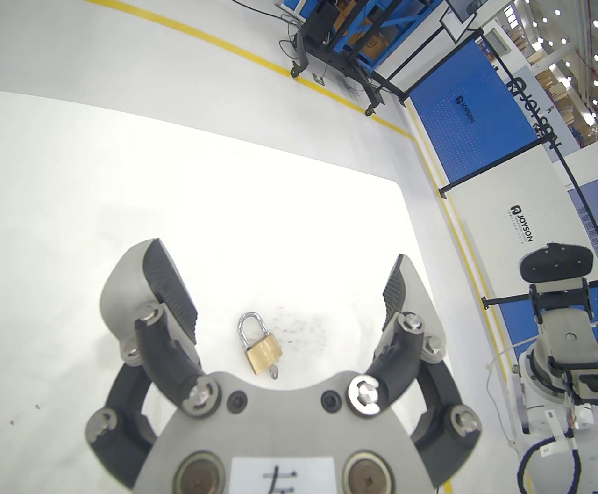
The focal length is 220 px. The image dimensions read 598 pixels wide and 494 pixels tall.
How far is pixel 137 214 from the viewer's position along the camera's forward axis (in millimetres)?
273

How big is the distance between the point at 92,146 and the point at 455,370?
9.003ft

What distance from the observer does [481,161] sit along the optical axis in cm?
257.1

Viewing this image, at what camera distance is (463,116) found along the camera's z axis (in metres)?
2.622

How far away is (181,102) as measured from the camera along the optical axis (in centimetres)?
114.3

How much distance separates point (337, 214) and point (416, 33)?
9.913 ft

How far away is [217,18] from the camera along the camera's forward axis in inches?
58.54

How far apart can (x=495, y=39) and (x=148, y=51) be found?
3.471 meters

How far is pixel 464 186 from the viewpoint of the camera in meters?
2.752

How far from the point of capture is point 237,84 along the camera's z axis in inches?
55.21

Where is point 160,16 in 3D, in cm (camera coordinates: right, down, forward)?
(-79.3, -140.8, 122.3)

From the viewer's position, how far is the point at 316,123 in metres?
1.745

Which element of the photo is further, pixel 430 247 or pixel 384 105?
pixel 384 105

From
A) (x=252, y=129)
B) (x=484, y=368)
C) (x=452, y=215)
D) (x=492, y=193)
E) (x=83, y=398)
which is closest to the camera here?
(x=83, y=398)

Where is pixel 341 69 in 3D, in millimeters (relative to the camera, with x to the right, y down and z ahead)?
(472, -1680, 2019)

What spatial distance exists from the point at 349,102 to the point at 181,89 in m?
1.641

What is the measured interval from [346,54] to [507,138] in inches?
79.52

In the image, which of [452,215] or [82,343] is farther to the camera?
[452,215]

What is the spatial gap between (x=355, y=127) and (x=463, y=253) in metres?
2.166

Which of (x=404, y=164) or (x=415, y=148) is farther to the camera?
(x=415, y=148)

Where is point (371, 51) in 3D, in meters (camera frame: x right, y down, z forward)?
(0.887, -2.166, 2.329)

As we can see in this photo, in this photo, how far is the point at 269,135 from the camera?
1.424 m

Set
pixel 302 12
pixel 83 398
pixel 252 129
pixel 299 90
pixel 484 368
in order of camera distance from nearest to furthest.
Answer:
pixel 83 398
pixel 252 129
pixel 299 90
pixel 302 12
pixel 484 368
